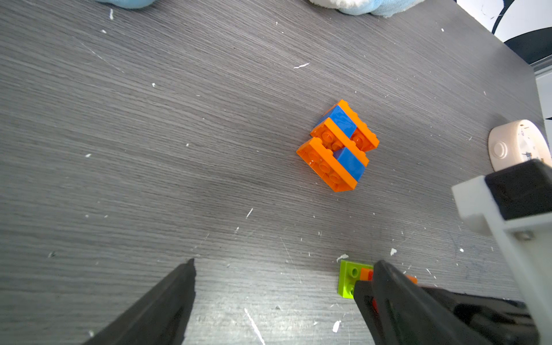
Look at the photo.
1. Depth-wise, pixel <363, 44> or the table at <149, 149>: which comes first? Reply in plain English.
The table at <149, 149> is the nearer one.
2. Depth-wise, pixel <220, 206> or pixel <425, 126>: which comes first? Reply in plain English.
Pixel <220, 206> is the nearer one.
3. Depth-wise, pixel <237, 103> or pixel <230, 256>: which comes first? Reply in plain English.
Pixel <230, 256> is the nearer one.
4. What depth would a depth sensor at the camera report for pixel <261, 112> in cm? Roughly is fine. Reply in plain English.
It's 21 centimetres away.
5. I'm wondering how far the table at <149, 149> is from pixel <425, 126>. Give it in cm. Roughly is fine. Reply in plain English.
They're about 37 centimetres apart.
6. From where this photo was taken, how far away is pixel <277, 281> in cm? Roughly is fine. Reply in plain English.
It's 18 centimetres away.
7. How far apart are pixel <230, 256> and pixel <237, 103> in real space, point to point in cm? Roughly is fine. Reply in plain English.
14 centimetres
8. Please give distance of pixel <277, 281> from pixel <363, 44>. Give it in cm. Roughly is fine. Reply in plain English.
approx 32 centimetres
